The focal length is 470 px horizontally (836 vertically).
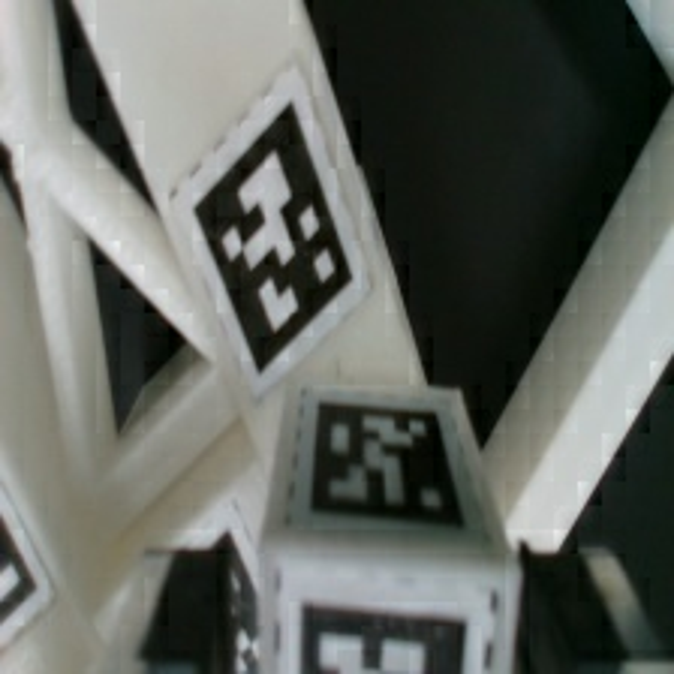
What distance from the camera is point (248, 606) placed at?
9.5cm

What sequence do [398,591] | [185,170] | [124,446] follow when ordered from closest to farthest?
1. [398,591]
2. [185,170]
3. [124,446]

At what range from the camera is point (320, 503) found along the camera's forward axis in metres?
0.061

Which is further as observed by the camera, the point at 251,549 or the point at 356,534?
the point at 251,549

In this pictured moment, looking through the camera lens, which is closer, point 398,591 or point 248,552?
point 398,591

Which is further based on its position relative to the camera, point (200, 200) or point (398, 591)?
point (200, 200)

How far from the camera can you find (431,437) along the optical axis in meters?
0.073

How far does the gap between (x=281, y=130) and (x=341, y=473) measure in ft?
0.111

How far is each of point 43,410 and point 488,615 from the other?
88mm

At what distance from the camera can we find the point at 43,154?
8.7cm

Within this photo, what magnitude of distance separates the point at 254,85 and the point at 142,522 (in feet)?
0.187

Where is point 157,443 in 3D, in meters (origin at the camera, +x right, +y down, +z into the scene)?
(-0.038, 0.013, 0.098)

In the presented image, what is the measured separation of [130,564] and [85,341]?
2.7 cm

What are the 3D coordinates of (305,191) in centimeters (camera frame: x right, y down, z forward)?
(-0.6, -1.3, 8.1)

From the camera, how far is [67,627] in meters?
0.095

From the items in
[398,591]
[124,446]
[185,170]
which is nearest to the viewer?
[398,591]

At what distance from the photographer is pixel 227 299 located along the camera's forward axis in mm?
84

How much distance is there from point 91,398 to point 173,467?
1.9cm

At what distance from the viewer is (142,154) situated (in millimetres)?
79

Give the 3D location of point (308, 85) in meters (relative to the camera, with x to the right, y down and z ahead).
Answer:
(-0.005, -0.023, 0.078)

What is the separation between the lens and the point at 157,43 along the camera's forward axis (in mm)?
76

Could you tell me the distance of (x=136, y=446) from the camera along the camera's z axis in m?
0.098

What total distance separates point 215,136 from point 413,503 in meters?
0.046
